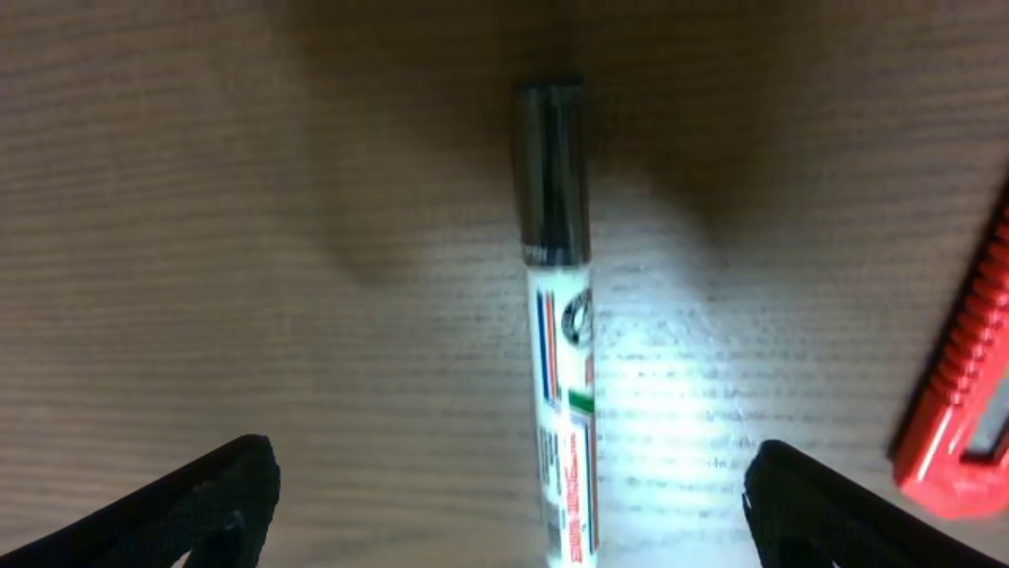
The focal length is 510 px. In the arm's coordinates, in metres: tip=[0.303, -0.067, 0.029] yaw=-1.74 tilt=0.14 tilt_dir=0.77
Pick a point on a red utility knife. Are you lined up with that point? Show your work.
Red utility knife: at (962, 412)
Going straight down, the gripper lands at: (521, 358)
Gap right in the image ≈ 0.101 m
Gap up in the image ≈ -0.001 m
Image right, in the arm's axes = (cos(yaw), sin(yaw)) = (cos(-1.74), sin(-1.74)) = (-0.168, -0.986)
Image up, in the arm's axes = (-sin(yaw), cos(yaw)) = (0.986, -0.168)
Move = gap right × image right + gap up × image up = 0.101 × (-0.168, -0.986) + (-0.001) × (0.986, -0.168) = (-0.018, -0.099) m
New position = tip + move = (0.303, -0.067) + (-0.018, -0.099) = (0.285, -0.166) m
Distance to move = √((-0.018)² + (-0.099)²) = 0.101 m
Lined up (within 0.02 m)? 0.101 ≥ 0.02, so no
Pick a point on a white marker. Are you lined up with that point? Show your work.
White marker: at (562, 393)
Going straight down, the gripper lands at: (521, 358)
Gap right in the image ≈ 0.011 m
Gap up in the image ≈ 0.001 m
Image right, in the arm's axes = (cos(yaw), sin(yaw)) = (cos(-1.74), sin(-1.74)) = (-0.168, -0.986)
Image up, in the arm's axes = (-sin(yaw), cos(yaw)) = (0.986, -0.168)
Move = gap right × image right + gap up × image up = 0.011 × (-0.168, -0.986) + 0.001 × (0.986, -0.168) = (-0.001, -0.011) m
New position = tip + move = (0.303, -0.067) + (-0.001, -0.011) = (0.302, -0.078) m
Distance to move = √((-0.001)² + (-0.011)²) = 0.011 m
Lined up (within 0.02 m)? 0.011 < 0.02, so yes
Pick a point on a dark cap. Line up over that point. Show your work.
Dark cap: at (551, 166)
Going straight down, the gripper lands at: (521, 358)
Gap right in the image ≈ 0.007 m
Gap up in the image ≈ 0.051 m
Image right, in the arm's axes = (cos(yaw), sin(yaw)) = (cos(-1.74), sin(-1.74)) = (-0.168, -0.986)
Image up, in the arm's axes = (-sin(yaw), cos(yaw)) = (0.986, -0.168)
Move = gap right × image right + gap up × image up = 0.007 × (-0.168, -0.986) + 0.051 × (0.986, -0.168) = (0.049, -0.015) m
New position = tip + move = (0.303, -0.067) + (0.049, -0.015) = (0.352, -0.082) m
Distance to move = √(0.049² + (-0.015)²) = 0.051 m
Lined up before moving (within 0.02 m)? 0.051 ≥ 0.02, so no
